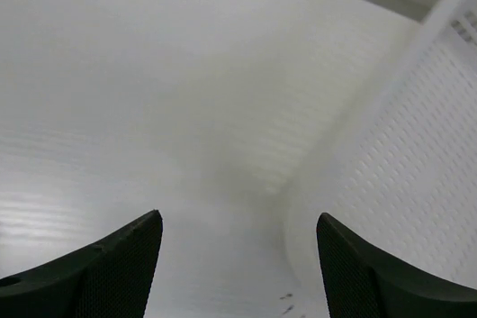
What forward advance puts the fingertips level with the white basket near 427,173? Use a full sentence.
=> The forward distance from the fingertips along the tool axis to the white basket near 427,173 is 0.147 metres.
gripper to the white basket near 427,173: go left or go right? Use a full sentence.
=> With respect to the fingers, the white basket near 427,173 is located on the right.
